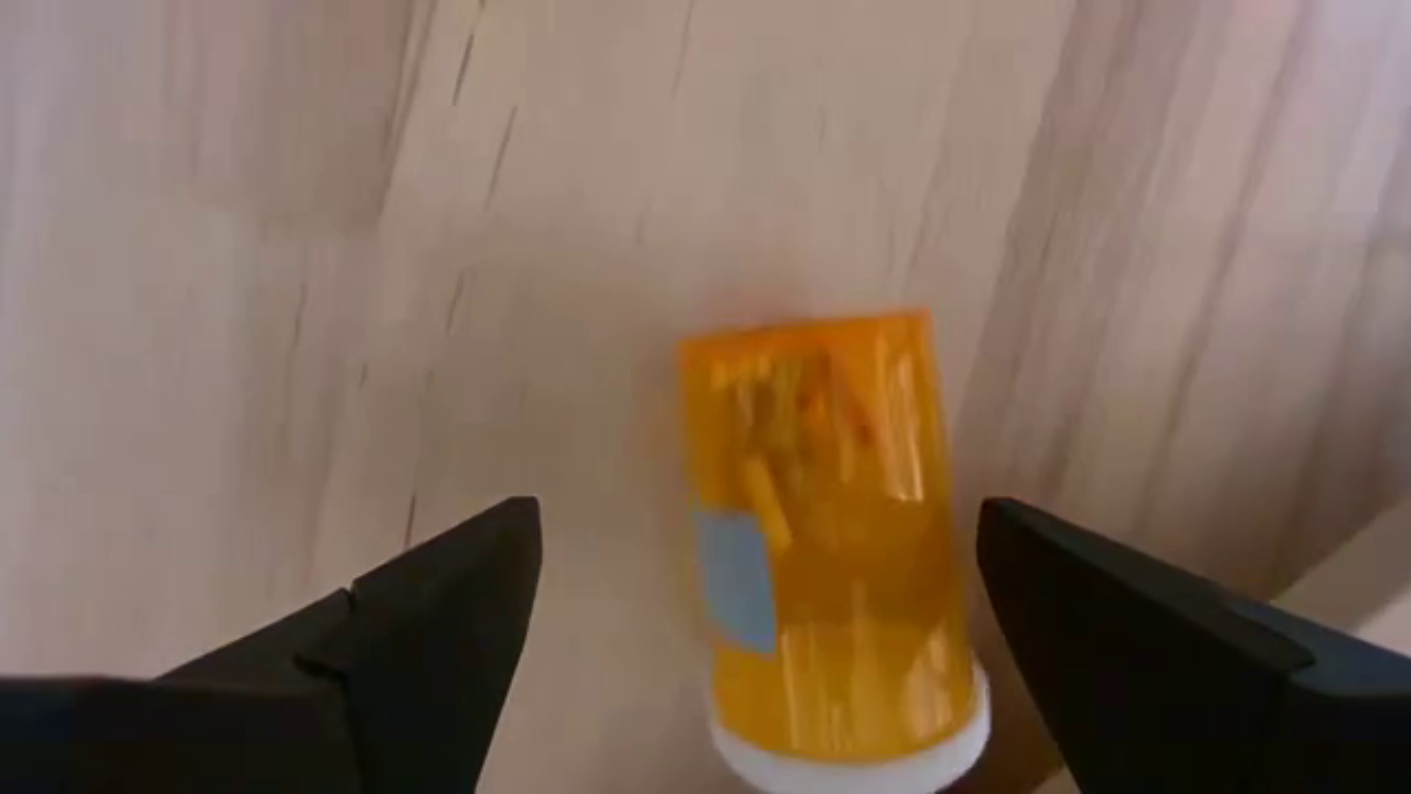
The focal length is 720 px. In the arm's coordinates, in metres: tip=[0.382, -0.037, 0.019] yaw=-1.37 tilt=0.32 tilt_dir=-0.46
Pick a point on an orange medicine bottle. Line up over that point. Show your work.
Orange medicine bottle: at (827, 530)
Where the gripper would land: (767, 522)
Gap right in the picture ≈ 0.005 m
Gap up in the picture ≈ 0.002 m
Picture right, in the arm's axes = (cos(yaw), sin(yaw)) = (cos(-1.37), sin(-1.37)) = (0.199, -0.980)
Picture up, in the arm's axes = (-sin(yaw), cos(yaw)) = (0.980, 0.199)
Move = gap right × picture right + gap up × picture up = 0.005 × (0.199, -0.980) + 0.002 × (0.980, 0.199) = (0.003, -0.005) m
New position = tip + move = (0.382, -0.037) + (0.003, -0.005) = (0.385, -0.042) m
Length of the move = √(0.003² + (-0.005)²) = 0.006 m
Lined up before moving (within 0.02 m)? 0.006 < 0.02, so yes
